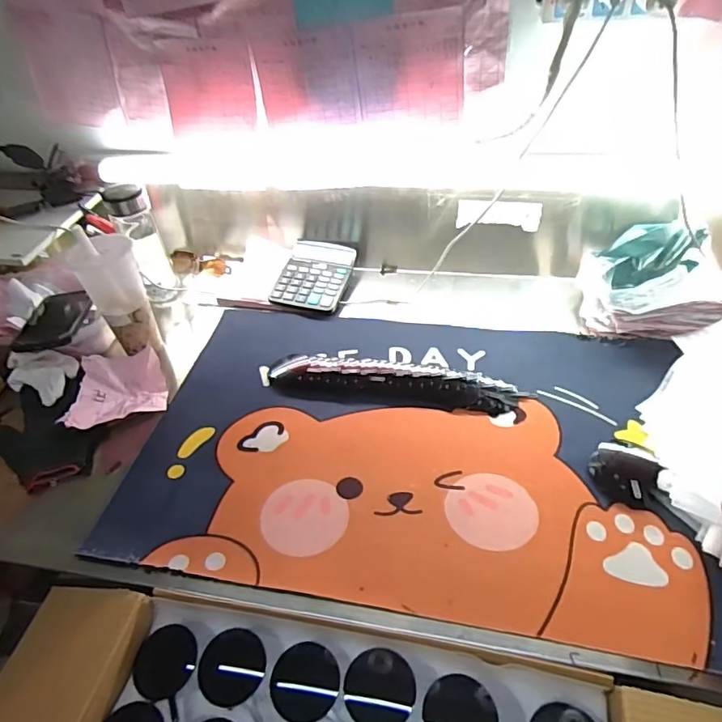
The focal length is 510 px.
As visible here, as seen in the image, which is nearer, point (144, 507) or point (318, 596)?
point (318, 596)

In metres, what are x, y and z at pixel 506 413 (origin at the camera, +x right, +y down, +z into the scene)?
(0.188, 0.068, 0.659)

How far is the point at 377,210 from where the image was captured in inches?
39.31

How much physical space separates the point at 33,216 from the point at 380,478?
0.781 m

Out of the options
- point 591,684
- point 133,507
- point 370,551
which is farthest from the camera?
point 133,507

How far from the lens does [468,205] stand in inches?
32.00

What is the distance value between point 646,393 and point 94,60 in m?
0.928

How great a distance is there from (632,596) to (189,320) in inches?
32.10

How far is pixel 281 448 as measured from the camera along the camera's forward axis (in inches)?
25.69

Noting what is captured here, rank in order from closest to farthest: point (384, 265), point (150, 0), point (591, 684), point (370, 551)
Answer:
point (591, 684) < point (370, 551) < point (150, 0) < point (384, 265)

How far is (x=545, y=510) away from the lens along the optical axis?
55.7cm

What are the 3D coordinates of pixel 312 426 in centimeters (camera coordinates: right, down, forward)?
(-6.3, 8.7, 67.1)

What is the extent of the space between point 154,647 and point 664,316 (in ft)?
2.477

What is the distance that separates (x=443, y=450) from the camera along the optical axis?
0.622 m

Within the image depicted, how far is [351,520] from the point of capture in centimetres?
56.6

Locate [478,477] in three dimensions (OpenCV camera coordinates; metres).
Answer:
(0.137, 0.135, 0.593)

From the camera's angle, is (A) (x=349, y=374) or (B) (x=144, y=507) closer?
(B) (x=144, y=507)

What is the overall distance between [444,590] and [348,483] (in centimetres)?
16.1

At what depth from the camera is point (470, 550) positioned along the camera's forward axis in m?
0.529

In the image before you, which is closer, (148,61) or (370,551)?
(370,551)

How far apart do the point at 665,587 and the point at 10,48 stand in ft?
3.946

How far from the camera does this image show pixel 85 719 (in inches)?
17.50

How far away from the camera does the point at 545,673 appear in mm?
457
